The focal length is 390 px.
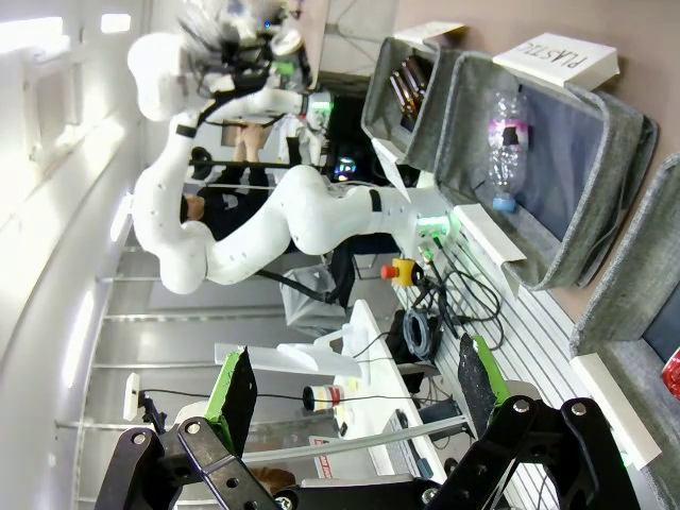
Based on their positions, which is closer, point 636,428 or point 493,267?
point 636,428

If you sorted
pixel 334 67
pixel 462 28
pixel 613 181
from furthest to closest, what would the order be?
pixel 334 67 > pixel 462 28 > pixel 613 181

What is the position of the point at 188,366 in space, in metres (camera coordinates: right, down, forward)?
(-1.417, 0.941, 3.214)

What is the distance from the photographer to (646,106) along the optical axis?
0.296m

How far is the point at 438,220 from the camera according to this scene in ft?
2.991

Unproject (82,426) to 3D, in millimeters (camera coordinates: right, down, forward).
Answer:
(-2078, 1300, 2348)

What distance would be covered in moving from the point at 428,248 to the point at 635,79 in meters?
0.684

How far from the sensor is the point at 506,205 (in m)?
0.506

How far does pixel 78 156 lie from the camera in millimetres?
2837

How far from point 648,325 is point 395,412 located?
29.00 inches

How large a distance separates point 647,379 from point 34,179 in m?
3.268

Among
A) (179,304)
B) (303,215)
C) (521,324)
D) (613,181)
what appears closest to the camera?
(613,181)

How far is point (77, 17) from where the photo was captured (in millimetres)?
2331

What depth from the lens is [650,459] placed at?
0.214 m

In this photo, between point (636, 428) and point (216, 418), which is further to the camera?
point (636, 428)

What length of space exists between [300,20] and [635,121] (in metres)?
2.015

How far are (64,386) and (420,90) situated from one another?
125.52 inches

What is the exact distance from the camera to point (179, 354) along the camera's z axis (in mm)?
3253

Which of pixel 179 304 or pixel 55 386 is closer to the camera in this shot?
pixel 55 386

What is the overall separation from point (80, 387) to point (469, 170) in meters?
3.318

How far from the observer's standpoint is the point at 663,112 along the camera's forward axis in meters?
0.277

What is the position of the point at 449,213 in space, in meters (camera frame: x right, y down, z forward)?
(0.257, -0.121, 0.918)

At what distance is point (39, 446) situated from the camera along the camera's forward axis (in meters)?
1.821
